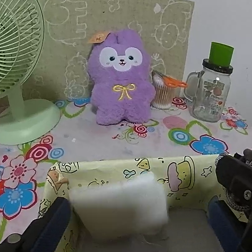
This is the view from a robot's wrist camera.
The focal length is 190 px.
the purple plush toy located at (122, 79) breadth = 12.3 cm
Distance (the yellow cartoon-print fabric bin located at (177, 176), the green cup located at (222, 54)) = 30.7 cm
